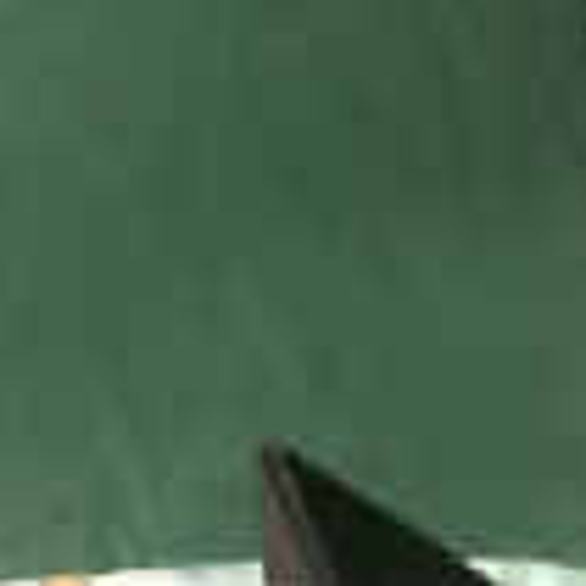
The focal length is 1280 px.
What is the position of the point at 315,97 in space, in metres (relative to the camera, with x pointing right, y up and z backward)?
(0.005, 0.042, -0.276)

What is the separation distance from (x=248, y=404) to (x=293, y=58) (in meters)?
0.09

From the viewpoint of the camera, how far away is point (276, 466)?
191 mm

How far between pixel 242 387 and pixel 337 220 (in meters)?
0.06

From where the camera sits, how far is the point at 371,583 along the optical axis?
0.15 metres

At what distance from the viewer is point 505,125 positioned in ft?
0.82

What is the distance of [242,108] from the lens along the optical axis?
11.41 inches

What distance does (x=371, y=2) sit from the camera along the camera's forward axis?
25.9 cm

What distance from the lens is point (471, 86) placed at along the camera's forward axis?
0.827ft

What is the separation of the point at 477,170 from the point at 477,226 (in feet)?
0.04

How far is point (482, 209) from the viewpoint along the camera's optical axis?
26.0cm

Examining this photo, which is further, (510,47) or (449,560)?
(510,47)

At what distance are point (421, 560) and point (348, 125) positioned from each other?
13.4 centimetres

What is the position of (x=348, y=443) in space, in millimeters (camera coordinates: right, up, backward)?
(13, -35, -306)

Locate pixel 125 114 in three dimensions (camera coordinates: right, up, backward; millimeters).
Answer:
(-41, 44, -314)

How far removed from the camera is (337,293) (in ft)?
0.96

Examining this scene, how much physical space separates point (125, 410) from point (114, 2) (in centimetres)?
11.1

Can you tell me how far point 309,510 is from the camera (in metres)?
0.17

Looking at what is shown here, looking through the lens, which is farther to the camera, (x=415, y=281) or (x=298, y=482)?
(x=415, y=281)

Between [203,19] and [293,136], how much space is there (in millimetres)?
34

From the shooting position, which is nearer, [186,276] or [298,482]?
[298,482]
